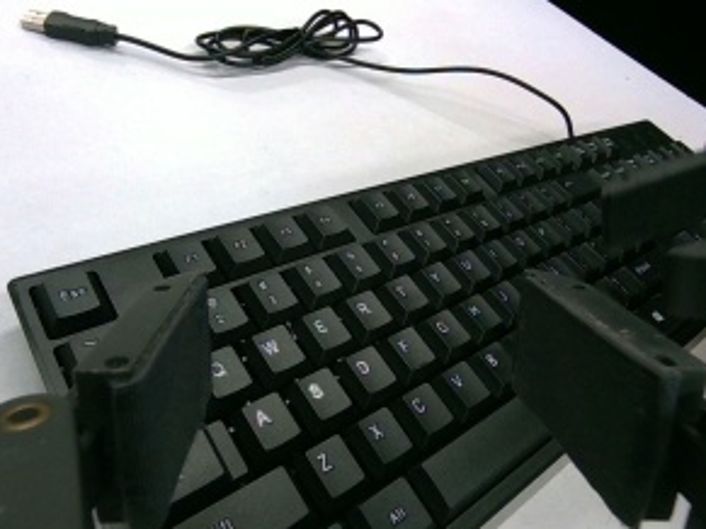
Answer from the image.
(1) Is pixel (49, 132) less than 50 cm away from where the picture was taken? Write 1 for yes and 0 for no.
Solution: 1
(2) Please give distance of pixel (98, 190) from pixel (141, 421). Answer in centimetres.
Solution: Around 16.5 cm.
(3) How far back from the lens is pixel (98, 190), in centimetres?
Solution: Around 20.7 cm.
